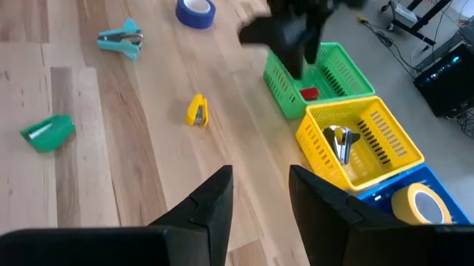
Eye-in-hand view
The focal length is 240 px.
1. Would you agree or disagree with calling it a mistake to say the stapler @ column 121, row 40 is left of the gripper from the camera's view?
disagree
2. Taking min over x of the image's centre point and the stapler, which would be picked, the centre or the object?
the object
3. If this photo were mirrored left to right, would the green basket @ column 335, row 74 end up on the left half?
yes
